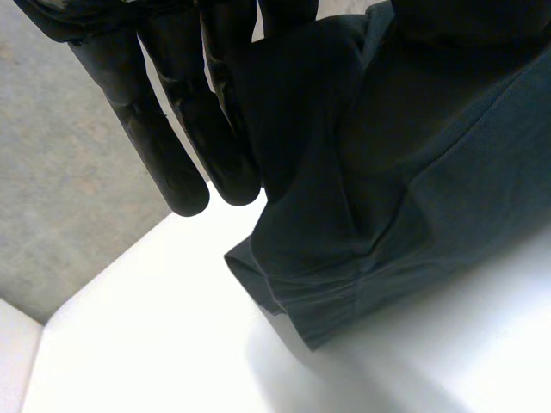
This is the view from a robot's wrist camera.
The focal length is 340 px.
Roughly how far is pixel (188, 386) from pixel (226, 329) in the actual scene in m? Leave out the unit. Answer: 0.064
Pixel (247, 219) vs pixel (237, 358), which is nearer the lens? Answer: pixel (237, 358)
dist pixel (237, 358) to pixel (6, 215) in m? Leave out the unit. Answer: 0.564
